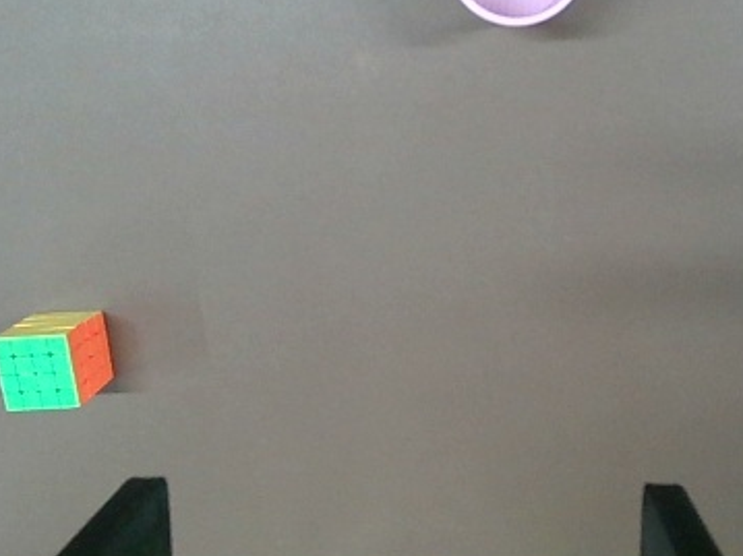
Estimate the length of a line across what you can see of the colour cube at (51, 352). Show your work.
Real span: about 7.4 cm
Edges: (46, 315), (59, 407)
Apparent span = sqrt((59 - 46)^2 + (407 - 315)^2) = 93 px
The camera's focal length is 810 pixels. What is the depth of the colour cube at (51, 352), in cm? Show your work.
Distance from the camera = focal length * real span / apparent span = 810 * 7.4 / 93 = 64.5 cm
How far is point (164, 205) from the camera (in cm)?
63.3
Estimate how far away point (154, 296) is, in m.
0.65
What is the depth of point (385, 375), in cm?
65.6
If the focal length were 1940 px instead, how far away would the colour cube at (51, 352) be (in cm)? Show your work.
Distance from the camera = focal length * real span / apparent span = 1940 * 7.4 / 93 = 154.4 cm
